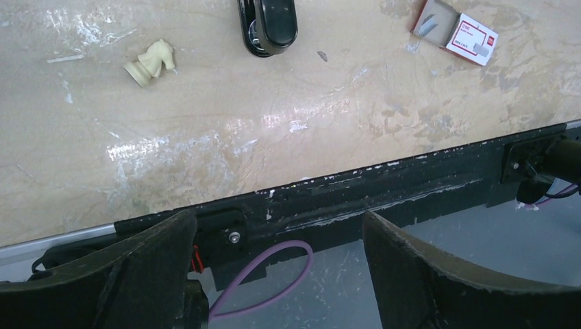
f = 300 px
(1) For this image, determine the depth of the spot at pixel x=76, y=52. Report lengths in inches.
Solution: 9.4 in.
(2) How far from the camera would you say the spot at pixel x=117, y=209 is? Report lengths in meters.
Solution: 0.302 m.
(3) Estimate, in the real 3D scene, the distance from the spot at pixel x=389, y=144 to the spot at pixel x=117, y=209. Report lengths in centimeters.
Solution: 32.5 cm.
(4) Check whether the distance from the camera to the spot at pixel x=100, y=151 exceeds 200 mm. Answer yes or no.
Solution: Yes.
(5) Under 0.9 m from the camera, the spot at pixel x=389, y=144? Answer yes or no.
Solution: Yes.
